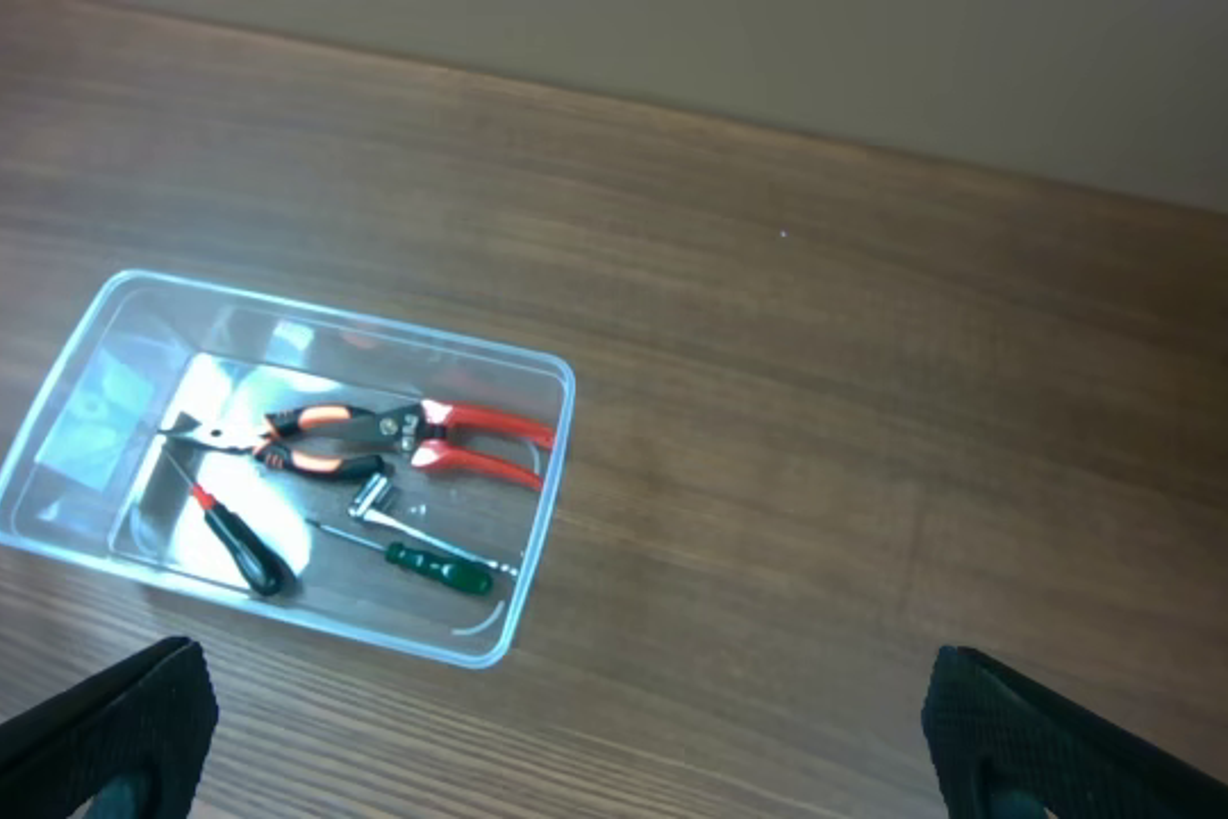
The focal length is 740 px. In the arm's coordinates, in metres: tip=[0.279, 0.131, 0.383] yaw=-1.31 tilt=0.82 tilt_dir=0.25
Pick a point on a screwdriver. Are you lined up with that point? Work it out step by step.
Screwdriver: at (455, 572)
Going straight down, the gripper lands at: (567, 707)
Gap right in the picture ~ -0.072 m
Gap up in the picture ~ 0.081 m
Picture right, in the arm's axes = (cos(yaw), sin(yaw)) = (cos(-1.31), sin(-1.31)) = (0.258, -0.966)
Picture up, in the arm's axes = (-sin(yaw), cos(yaw)) = (0.966, 0.258)
Move = gap right * picture right + gap up * picture up = -0.072 * (0.258, -0.966) + 0.081 * (0.966, 0.258) = (0.060, 0.090) m
New position = tip + move = (0.279, 0.131) + (0.060, 0.090) = (0.339, 0.221) m
Distance to move = sqrt(0.060**2 + 0.090**2) = 0.108 m
Lined up (within 0.02 m)? 0.108 >= 0.02, so no
